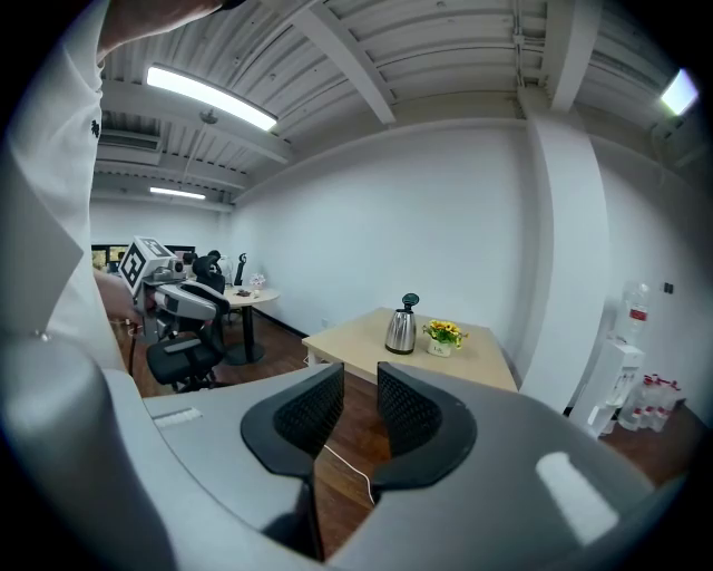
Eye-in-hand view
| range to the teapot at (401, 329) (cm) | 77.2 |
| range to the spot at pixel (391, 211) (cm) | 157.2 |
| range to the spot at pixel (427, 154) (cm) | 131.5 |
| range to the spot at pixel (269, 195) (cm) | 280.4 |
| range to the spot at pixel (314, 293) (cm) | 221.7 |
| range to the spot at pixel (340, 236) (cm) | 193.2 |
